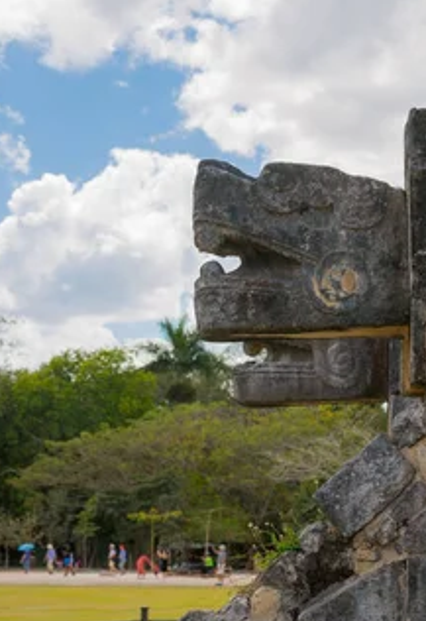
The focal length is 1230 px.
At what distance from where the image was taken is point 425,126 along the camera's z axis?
3778mm

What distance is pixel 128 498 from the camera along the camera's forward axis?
44932 mm

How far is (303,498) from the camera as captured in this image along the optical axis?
18.0 meters

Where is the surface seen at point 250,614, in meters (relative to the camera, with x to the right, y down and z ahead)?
(0.12, 0.95, 3.80)

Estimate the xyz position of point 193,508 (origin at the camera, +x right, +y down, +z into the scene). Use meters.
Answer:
(-0.67, 6.65, 41.17)

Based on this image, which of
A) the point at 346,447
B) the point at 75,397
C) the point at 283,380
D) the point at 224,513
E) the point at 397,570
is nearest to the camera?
the point at 397,570

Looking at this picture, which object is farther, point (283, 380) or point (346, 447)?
point (346, 447)

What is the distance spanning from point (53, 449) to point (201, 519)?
327 inches

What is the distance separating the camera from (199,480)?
40.1 meters

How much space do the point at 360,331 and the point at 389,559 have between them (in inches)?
29.7

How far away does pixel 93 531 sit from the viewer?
4612 cm

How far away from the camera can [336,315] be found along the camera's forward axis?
3.96 meters

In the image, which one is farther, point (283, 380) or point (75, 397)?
point (75, 397)

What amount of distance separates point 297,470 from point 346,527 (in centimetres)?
1892

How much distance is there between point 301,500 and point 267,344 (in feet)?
43.8

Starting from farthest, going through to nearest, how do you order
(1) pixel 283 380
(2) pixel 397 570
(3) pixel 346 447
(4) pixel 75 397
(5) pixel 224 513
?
(4) pixel 75 397 > (5) pixel 224 513 > (3) pixel 346 447 > (1) pixel 283 380 > (2) pixel 397 570

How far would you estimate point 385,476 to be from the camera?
3761 millimetres

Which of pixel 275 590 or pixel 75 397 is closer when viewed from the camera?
pixel 275 590

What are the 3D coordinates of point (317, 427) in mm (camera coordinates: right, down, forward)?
(2664, 2991, 31253)

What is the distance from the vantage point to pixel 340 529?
3.78 m

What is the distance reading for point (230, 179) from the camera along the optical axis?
159 inches

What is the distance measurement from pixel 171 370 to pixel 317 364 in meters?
52.5

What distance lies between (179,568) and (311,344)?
127 feet
